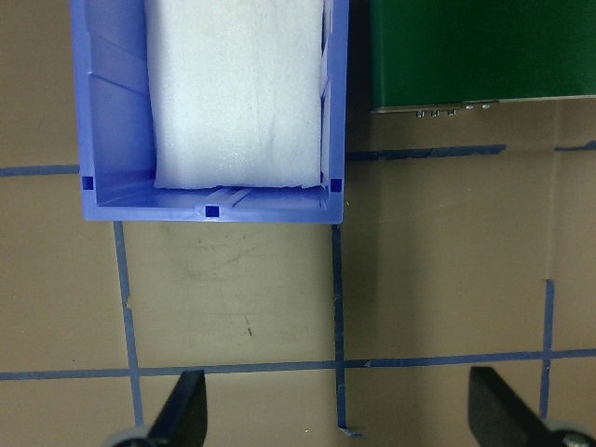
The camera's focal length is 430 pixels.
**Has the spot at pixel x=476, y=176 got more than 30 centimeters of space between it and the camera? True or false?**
true

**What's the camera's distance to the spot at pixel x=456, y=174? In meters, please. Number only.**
0.46

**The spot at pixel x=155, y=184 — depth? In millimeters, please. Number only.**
430

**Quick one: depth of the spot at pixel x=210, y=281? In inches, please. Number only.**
19

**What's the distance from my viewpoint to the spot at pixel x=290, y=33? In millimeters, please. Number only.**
409

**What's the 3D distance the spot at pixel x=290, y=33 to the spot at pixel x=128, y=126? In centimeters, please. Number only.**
17

